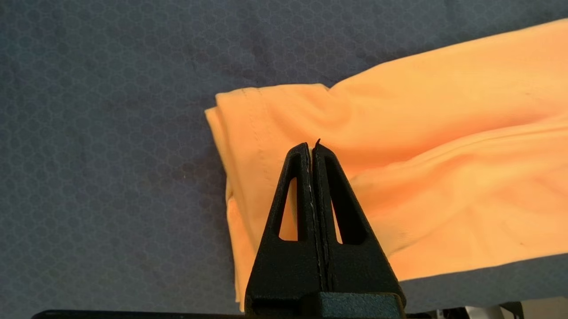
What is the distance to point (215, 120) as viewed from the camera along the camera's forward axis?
0.15m

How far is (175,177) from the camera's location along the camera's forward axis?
0.544 feet

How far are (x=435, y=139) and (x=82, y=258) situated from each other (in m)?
0.21

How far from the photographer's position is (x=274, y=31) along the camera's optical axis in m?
0.17

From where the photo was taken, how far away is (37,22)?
15.4 centimetres

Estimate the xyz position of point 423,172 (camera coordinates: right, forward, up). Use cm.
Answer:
(7.7, 15.8, -0.5)

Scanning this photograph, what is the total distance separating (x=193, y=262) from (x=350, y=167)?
0.351ft

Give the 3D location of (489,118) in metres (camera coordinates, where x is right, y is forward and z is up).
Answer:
(0.120, 0.166, 0.026)

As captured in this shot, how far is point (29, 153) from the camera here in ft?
0.52

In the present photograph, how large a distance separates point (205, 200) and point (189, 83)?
2.66 inches

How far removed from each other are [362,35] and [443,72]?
5.2 centimetres

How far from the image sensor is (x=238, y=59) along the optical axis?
0.17 m

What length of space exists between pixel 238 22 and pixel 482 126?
0.504ft

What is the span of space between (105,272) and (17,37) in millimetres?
138

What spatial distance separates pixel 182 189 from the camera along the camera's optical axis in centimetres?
16.7

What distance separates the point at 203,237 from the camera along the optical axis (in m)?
0.17

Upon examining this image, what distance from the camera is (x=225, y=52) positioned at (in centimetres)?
16.5

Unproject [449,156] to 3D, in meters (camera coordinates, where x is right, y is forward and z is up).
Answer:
(0.093, 0.159, 0.004)
